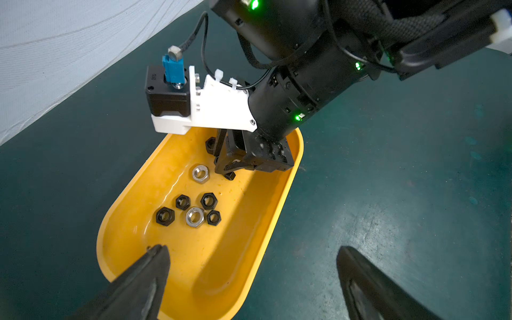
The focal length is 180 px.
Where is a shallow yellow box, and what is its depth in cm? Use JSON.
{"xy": [216, 255], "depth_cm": 23.2}
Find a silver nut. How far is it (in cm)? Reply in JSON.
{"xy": [200, 171], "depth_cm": 27.6}
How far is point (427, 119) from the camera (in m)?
0.34
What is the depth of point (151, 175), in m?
0.22
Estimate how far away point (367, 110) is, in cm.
34.2
